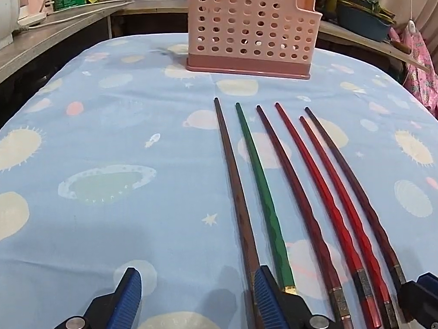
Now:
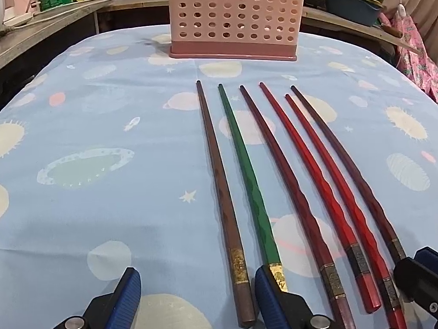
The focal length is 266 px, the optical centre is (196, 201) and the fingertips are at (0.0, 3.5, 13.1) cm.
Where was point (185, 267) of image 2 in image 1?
[208, 289]
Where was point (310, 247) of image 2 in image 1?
[321, 271]
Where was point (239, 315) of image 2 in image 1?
out of view
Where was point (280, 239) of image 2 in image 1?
[294, 263]
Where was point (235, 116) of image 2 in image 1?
[253, 138]
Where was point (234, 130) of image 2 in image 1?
[252, 153]
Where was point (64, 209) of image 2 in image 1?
[87, 225]
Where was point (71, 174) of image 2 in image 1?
[93, 189]
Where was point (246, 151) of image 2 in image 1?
[264, 175]
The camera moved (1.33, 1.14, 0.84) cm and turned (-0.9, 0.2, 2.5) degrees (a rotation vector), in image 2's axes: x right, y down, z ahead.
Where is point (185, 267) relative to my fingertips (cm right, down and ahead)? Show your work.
Match in image 1: (208, 289)
Lens distortion: small
With the camera's turn undone = (208, 289) rotated by (0.9, -0.2, -2.5) degrees = (211, 284)
Parallax in x = 211 − 185 = 26 px
Pixels from centre = 211 − 196 = 15 px
Depth = (focal length × move right − pixels from centre × move ahead) ÷ parallax = (266 × 1.33 − 15 × 0.84) ÷ 26 = (353.78 − 12.6) ÷ 26 = 341.18 ÷ 26 = 13.1 cm
Right of the camera = (x − centre x) × depth ÷ focal length = (185 − 196) × 13.1 ÷ 266 = -0.5 cm
Down from the camera = (y − centre y) × depth ÷ focal length = (267 − 201) × 13.1 ÷ 266 = 3.3 cm
Offset = (right, down, depth) − fingertips = (-0.5, 3.3, 13.1) − (0.0, 3.5, 13.1) = (-0.5, -0.2, 0.0) cm
If I closed now, would that point be between the fingertips? yes
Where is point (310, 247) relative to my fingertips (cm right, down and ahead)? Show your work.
Match in image 1: (321, 271)
Lens distortion: too large to triangulate
Depth by eye ≈ 13.6 cm
Right of the camera ≈ 6.3 cm
Down from the camera ≈ 2.5 cm
Offset = (right, down, depth) − fingertips = (6.3, 2.5, 13.6) − (0.0, 3.5, 13.1) = (6.3, -1.0, 0.5) cm
If I closed now, would that point be between the fingertips? no
